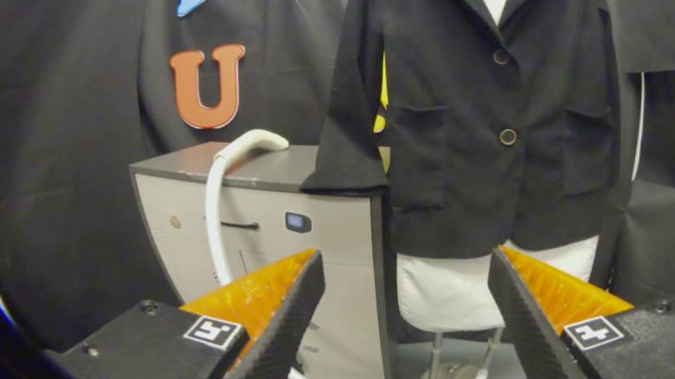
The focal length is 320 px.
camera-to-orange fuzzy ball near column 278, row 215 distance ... not in view
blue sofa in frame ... nope
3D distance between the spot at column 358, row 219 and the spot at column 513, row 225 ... 24.6 cm
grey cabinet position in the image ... column 284, row 243
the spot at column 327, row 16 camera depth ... 87.3 cm
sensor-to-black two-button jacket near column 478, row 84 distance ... 40.4 cm
